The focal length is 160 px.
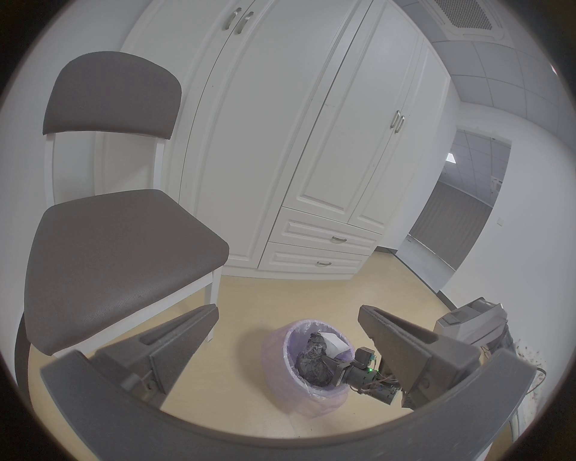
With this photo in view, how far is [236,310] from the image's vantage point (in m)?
0.624

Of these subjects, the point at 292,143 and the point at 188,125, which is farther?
the point at 292,143

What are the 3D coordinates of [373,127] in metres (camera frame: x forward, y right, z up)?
(0.564, 0.389, 0.465)

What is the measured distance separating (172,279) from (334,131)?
68.1 cm

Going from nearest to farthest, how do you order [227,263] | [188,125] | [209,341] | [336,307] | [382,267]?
[188,125], [209,341], [227,263], [336,307], [382,267]

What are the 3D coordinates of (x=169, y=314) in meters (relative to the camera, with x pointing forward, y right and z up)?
(0.469, -0.455, -0.322)

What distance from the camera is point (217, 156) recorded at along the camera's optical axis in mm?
471

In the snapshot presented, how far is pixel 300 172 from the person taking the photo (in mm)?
594

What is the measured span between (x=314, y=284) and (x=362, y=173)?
0.720 meters

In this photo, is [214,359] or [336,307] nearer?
[214,359]

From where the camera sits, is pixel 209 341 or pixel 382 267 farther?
pixel 382 267

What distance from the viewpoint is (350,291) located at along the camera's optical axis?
104.9 cm

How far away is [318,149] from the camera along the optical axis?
56.1 centimetres

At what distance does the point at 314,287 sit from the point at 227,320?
0.580 meters

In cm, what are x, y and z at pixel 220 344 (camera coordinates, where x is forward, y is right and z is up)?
(46.5, -24.6, -41.6)

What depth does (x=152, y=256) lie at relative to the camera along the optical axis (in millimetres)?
197

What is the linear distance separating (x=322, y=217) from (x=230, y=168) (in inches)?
18.24

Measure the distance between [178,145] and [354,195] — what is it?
0.773m

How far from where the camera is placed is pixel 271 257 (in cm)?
78.2

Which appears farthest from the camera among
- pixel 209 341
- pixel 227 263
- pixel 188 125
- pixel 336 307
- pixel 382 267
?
pixel 382 267

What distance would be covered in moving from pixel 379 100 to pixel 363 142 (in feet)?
0.715

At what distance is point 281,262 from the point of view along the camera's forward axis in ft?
2.699

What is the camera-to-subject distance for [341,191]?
0.700 meters
